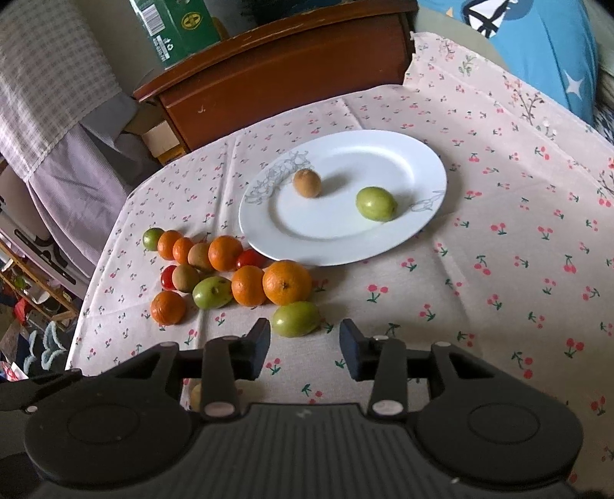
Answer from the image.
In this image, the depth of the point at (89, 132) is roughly 465 millimeters.
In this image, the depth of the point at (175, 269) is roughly 246 millimeters.
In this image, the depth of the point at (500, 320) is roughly 143 millimeters.
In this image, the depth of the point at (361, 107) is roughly 381 millimeters.
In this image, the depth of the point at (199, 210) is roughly 338 millimeters.
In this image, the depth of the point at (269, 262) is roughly 238 millimeters.
